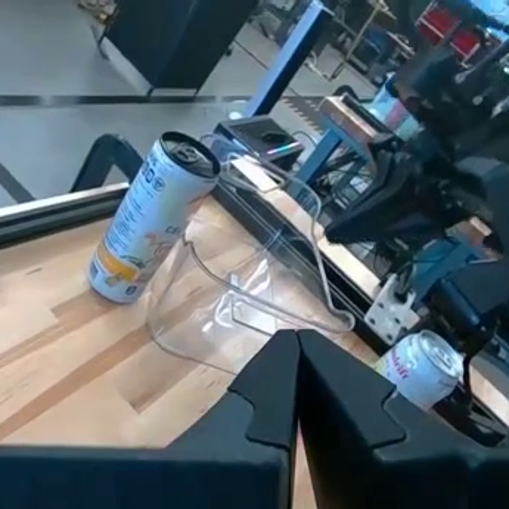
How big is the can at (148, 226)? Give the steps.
True size ≈ 15.8 cm
Edges: (108, 297), (197, 142)
Apparent size = √((197 − 108)² + (297 − 142)²) = 179 px
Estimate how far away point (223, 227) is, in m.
0.636
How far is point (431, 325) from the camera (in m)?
0.604
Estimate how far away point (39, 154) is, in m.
1.907
